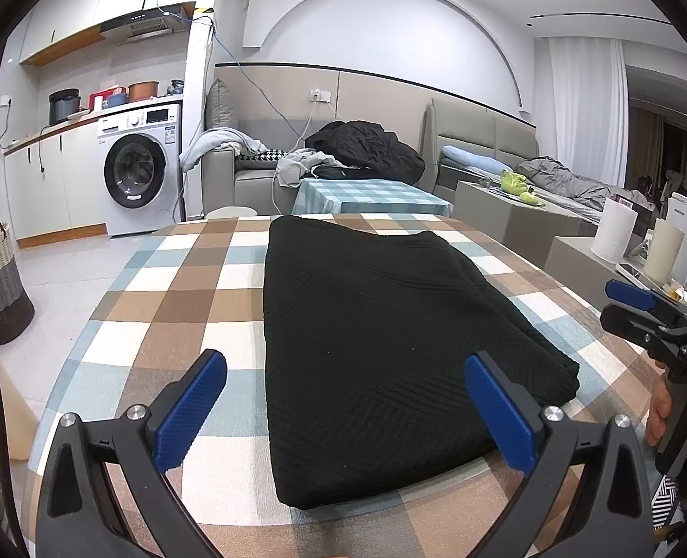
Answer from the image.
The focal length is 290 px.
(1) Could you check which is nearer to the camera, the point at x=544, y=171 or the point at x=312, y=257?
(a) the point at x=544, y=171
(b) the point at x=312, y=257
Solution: (b)
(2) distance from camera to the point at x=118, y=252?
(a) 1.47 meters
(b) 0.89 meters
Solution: (a)
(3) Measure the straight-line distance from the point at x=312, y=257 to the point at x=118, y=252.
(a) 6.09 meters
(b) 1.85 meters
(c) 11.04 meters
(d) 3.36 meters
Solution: (b)
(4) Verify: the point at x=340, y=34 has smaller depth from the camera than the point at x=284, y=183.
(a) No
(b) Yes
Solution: (a)
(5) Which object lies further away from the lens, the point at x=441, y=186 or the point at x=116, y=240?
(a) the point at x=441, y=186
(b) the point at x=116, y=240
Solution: (a)
